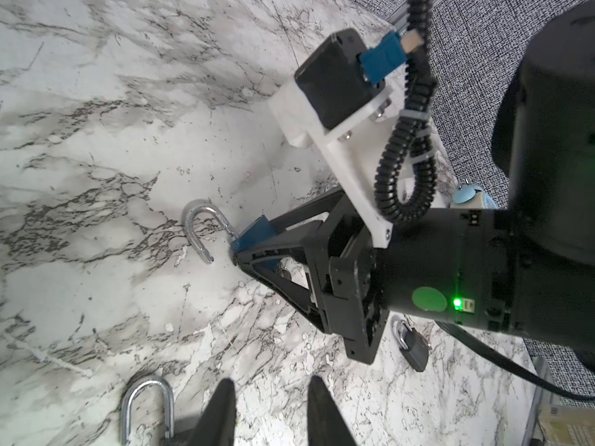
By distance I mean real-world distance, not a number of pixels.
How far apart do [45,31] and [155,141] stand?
0.088 meters

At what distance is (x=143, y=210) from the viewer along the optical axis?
7.30 inches

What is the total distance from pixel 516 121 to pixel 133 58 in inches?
9.33

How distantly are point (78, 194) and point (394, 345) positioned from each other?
0.311 metres

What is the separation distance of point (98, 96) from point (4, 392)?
0.534 ft

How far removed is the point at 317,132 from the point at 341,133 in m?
0.012

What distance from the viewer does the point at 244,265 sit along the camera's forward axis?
0.215 meters

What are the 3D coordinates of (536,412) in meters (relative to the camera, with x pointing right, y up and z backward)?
(0.385, -0.290, -0.525)

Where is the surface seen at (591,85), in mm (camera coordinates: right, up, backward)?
(73, 32, -82)

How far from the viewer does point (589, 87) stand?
8.2 centimetres

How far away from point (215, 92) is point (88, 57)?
0.318 ft

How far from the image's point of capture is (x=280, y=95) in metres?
0.148

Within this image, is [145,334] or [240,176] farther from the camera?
[240,176]

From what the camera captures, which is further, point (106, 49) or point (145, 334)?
point (106, 49)

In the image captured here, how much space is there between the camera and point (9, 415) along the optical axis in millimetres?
120

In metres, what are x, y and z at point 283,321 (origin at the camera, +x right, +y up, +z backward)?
(-0.012, -0.073, -0.236)

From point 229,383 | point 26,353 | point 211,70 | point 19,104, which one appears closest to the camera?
point 229,383

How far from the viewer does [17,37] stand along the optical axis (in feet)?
0.537

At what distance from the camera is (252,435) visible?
7.59 inches

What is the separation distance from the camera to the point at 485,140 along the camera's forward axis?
2.112 ft

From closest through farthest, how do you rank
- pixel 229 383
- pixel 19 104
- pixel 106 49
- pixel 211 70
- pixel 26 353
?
pixel 229 383 < pixel 26 353 < pixel 19 104 < pixel 106 49 < pixel 211 70

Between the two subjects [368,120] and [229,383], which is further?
[368,120]

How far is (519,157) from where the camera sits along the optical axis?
0.111 meters
